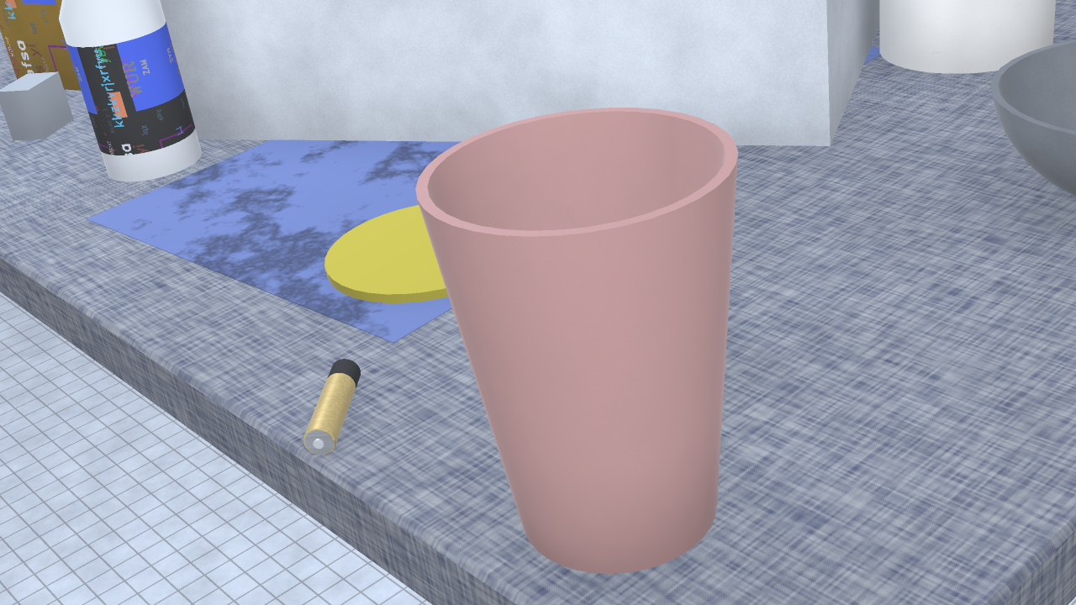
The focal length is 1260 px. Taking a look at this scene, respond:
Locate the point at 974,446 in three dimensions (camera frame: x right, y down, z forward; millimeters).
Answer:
(128, 42, 368)

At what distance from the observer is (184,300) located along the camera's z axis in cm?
52.5

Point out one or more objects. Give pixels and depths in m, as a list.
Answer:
- block [35,106]: 0.737 m
- cup [595,320]: 0.292 m

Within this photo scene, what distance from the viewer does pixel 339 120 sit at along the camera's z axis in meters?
0.667

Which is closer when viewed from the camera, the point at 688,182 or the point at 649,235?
the point at 649,235

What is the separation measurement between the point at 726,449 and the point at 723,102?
248mm

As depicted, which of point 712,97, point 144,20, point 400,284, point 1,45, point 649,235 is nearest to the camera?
point 649,235

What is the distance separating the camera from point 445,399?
42.9 cm

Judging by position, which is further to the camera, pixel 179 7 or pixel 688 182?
pixel 179 7

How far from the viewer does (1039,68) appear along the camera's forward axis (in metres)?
0.529

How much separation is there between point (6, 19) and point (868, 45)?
551 mm

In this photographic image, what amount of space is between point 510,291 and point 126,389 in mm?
1971

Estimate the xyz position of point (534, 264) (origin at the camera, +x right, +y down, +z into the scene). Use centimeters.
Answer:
(-0.1, -0.9, 28.5)

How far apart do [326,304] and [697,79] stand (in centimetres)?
20.7

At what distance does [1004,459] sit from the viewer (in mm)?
361

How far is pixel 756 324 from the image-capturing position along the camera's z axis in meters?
0.446

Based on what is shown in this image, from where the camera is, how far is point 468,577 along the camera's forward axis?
35.3 centimetres

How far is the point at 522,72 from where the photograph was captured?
61.5cm
